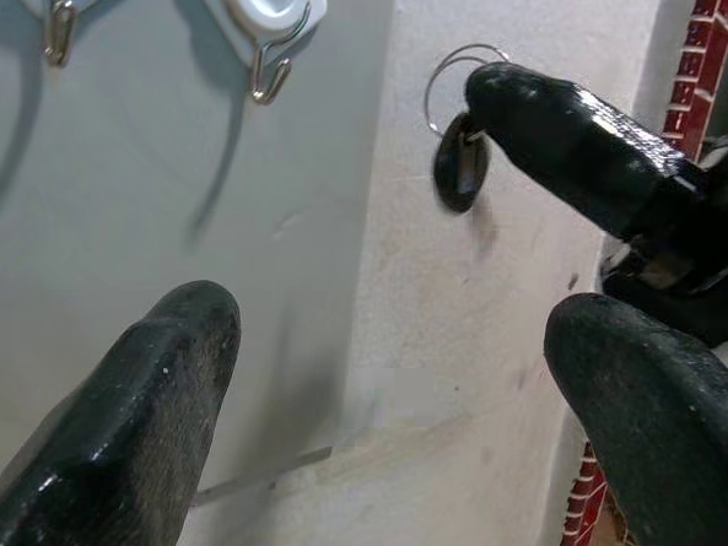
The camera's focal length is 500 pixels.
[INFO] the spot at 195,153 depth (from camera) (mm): 171
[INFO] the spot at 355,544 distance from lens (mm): 297
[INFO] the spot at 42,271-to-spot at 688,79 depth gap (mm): 227
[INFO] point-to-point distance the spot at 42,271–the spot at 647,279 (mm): 179
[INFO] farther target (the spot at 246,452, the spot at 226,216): spot at 246,452
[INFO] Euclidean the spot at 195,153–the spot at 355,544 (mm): 245
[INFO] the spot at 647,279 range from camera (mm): 141
